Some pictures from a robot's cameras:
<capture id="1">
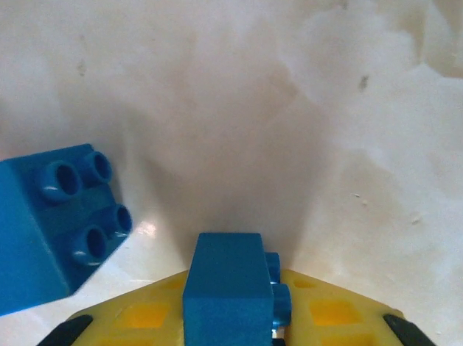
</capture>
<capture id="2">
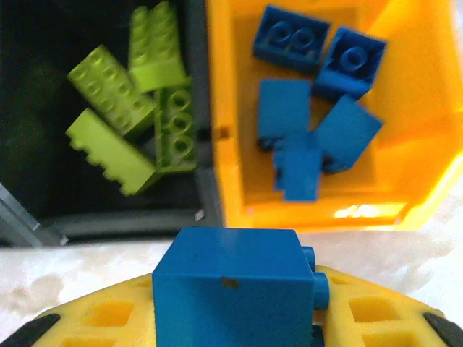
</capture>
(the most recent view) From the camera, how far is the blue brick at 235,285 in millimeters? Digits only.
60
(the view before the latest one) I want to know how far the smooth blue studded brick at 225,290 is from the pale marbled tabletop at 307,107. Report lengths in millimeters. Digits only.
53
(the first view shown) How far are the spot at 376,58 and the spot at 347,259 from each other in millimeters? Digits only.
60
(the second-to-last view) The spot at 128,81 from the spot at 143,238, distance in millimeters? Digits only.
48
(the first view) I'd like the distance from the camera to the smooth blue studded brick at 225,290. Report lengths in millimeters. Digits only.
62
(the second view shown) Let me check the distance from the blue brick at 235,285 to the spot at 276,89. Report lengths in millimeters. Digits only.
147
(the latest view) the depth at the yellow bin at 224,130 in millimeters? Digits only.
137
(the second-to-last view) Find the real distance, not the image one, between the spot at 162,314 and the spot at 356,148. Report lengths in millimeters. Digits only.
69
